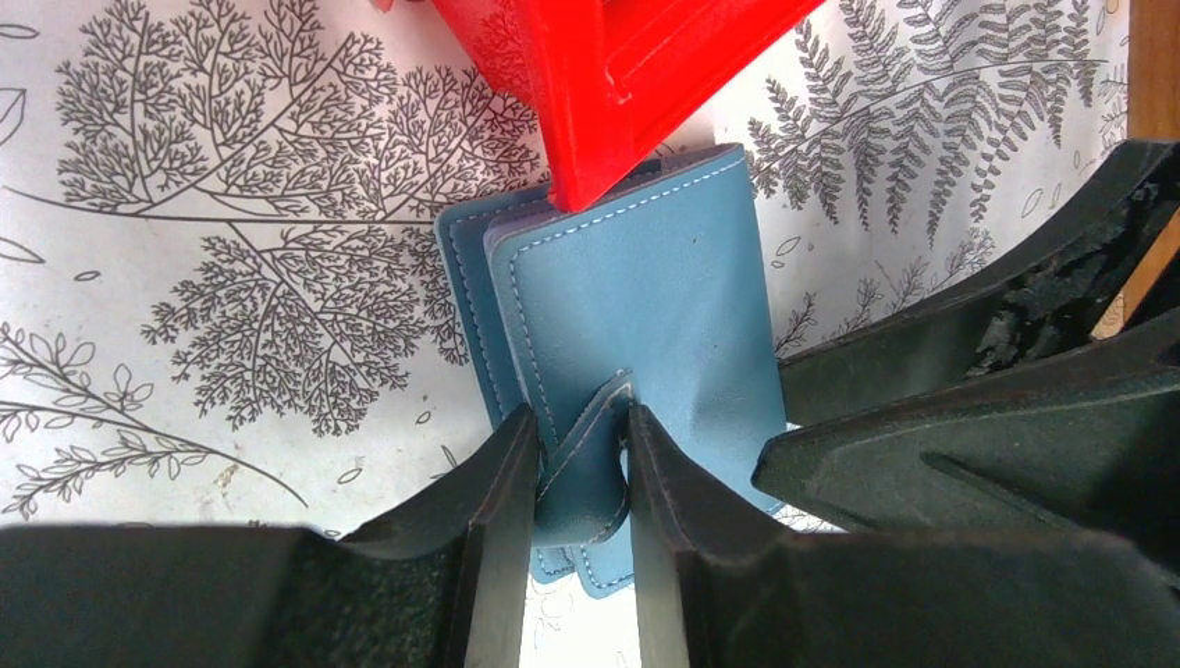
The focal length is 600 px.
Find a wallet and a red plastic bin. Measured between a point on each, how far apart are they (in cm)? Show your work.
Wallet: pixel (612, 292), depth ~ 13.0 cm
Red plastic bin: pixel (617, 66), depth ~ 9.5 cm
Gap across the image ~ 3.3 cm
Depth gap = 13.0 - 9.5 = 3.5 cm
Straight-line distance = sqrt(gap across the image**2 + depth gap**2) = sqrt(3.3**2 + 3.5**2) = 4.8 cm
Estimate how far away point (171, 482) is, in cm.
12.5
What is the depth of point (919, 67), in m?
0.178
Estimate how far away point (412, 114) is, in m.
0.127
